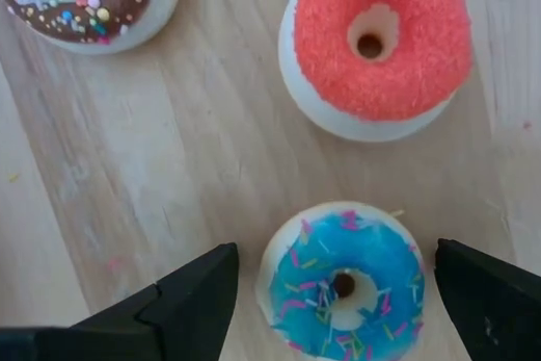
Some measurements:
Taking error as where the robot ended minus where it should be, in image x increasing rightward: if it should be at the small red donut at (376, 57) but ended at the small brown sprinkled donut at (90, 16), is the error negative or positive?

negative

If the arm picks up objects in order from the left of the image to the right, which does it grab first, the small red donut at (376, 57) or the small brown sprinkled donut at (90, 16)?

the small brown sprinkled donut

